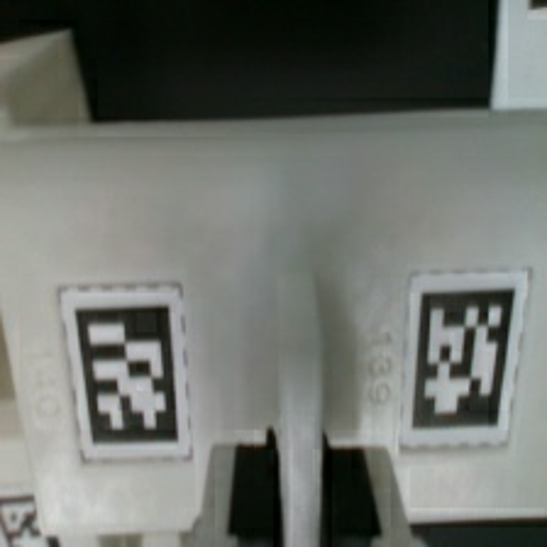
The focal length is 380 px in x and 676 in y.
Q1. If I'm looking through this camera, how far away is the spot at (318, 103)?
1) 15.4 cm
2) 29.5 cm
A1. 1

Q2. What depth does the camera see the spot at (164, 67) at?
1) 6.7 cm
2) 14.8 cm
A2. 2

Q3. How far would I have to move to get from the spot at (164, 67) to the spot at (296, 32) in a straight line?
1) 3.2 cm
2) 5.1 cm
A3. 2

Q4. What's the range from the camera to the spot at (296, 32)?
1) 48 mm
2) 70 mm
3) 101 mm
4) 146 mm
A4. 4

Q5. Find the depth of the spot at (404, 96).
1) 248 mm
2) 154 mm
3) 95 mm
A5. 2

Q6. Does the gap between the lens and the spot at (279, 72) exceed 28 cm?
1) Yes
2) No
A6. 2

